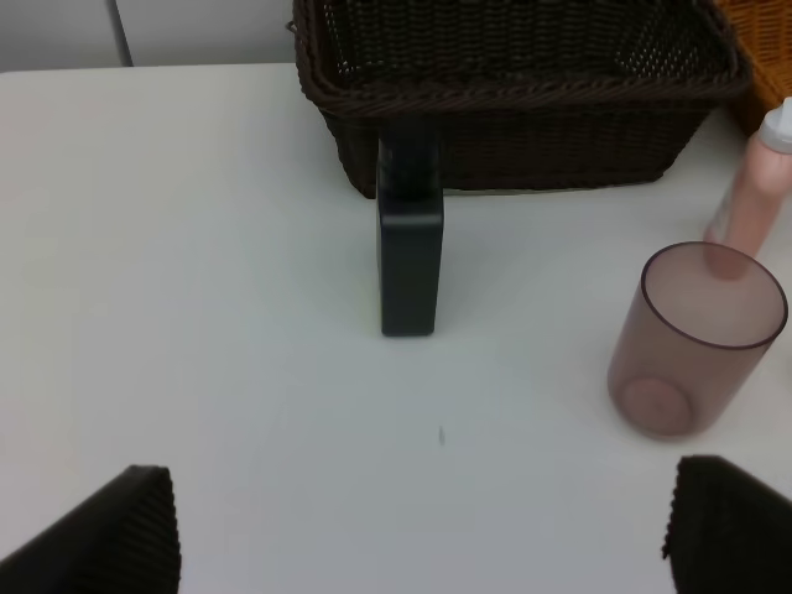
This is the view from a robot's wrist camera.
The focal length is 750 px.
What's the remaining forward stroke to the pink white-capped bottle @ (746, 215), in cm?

about 34.3 centimeters

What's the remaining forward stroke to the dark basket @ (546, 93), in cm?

about 37.6 centimeters

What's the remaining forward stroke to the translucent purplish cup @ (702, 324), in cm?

about 26.7 centimeters

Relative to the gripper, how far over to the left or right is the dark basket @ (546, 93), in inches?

right: 3.4 inches

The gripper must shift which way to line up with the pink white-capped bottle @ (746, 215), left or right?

right

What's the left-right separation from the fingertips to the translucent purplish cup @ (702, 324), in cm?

right: 16.0 centimeters

